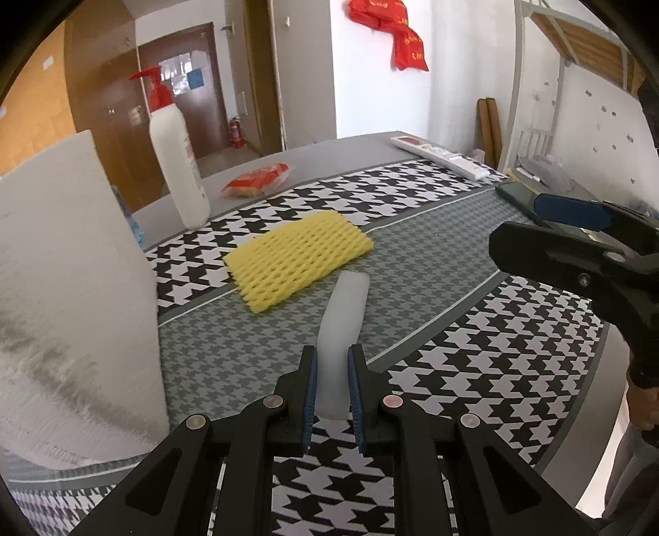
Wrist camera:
The spot at (x=335, y=140) — depth? Tell me briefly. Close to 441 mm.
Estimate how far from the lens the spot at (x=498, y=101) is. Answer in a sentence. The camera is 1398 mm from the spot at (x=498, y=101).
Tell me the distance from the camera to the spot at (x=304, y=412). Answer in a sentence. It's 75 mm away.
Tell me the distance from the camera to the spot at (x=243, y=234). Tell me briefly. About 242 mm.
